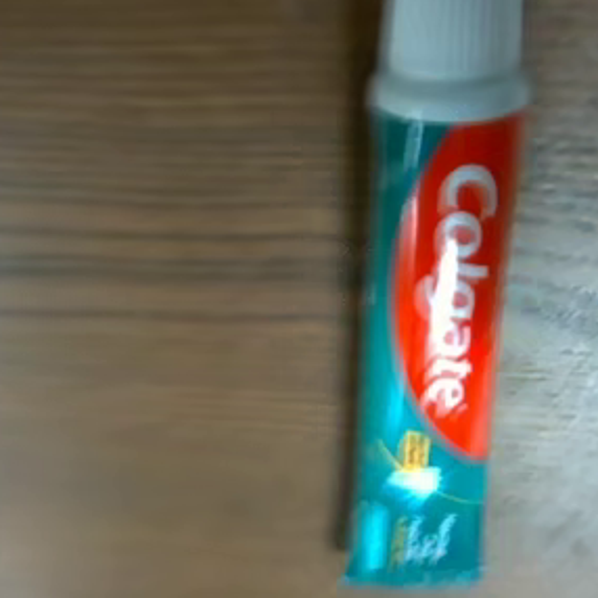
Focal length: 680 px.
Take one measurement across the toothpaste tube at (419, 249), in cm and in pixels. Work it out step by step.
Physical span: about 2.1 cm
Edge pixels: (371, 247), (507, 254)
Span in pixels = sqrt((507 - 371)^2 + (254 - 247)^2) = 136 px
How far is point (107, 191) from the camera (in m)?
0.129
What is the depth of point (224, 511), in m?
0.170
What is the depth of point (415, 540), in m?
0.139
